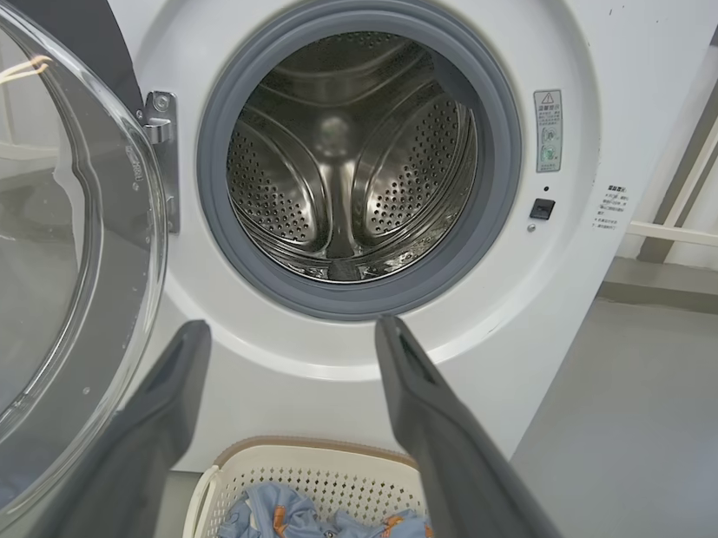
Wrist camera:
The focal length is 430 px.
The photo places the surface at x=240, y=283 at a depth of 1.5 ft.
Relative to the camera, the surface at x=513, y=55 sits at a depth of 1.3 ft.
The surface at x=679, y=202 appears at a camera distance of 4.5 ft.
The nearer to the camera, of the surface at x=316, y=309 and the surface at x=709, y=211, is the surface at x=316, y=309.
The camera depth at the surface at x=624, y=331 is 4.0 ft.
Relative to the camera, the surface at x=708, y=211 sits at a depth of 4.6 ft.
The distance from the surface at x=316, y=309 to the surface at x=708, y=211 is 4.7 ft.
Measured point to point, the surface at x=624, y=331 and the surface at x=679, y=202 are 1.6 ft apart.
